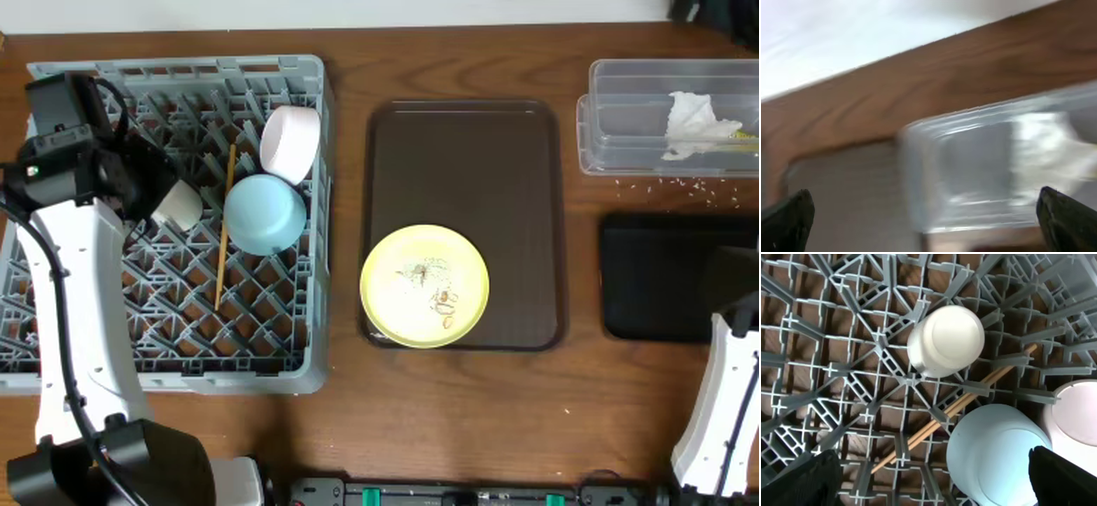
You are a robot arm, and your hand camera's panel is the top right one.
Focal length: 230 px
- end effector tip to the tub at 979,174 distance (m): 0.272
